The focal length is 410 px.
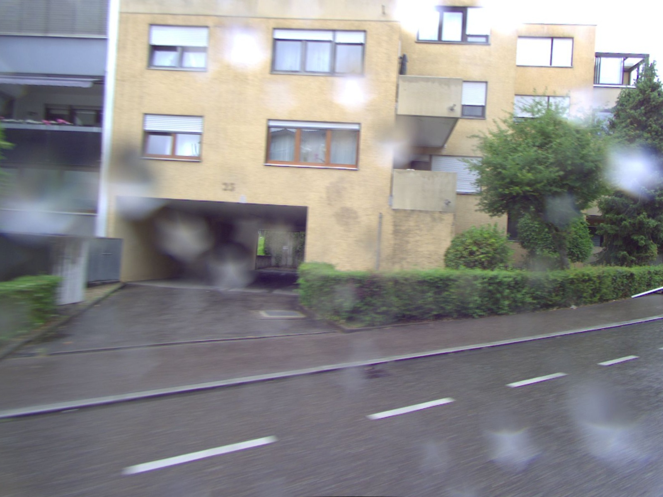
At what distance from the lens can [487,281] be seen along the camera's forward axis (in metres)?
9.25

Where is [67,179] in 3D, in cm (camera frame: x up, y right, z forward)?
(244, -961, 1558)

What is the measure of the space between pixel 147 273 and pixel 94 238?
3949 mm

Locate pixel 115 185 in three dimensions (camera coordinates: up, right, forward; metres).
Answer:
(1.92, -6.82, 13.43)

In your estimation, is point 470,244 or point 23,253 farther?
point 470,244

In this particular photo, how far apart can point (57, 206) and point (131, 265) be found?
2.79m

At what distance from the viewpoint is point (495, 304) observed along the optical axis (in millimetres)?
9521

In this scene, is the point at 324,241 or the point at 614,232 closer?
the point at 324,241

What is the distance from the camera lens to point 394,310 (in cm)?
815

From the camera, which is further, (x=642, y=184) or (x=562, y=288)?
(x=642, y=184)

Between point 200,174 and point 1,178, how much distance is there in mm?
6811

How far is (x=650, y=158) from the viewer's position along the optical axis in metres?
15.7

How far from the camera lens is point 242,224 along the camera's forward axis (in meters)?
25.6

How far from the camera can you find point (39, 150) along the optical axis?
45.1 feet

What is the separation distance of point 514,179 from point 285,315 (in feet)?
23.4

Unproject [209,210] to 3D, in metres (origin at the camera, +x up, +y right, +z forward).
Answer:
(1.58, -5.23, 17.96)

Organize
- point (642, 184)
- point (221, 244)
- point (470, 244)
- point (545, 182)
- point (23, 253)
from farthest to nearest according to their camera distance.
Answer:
point (221, 244)
point (642, 184)
point (545, 182)
point (470, 244)
point (23, 253)

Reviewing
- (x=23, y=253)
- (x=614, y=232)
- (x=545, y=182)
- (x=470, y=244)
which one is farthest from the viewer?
(x=614, y=232)

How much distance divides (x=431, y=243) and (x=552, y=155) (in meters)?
4.07

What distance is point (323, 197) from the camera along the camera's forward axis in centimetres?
1266

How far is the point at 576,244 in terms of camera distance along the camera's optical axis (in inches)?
606

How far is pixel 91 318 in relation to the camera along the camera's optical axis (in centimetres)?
801

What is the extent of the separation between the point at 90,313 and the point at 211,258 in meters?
12.3
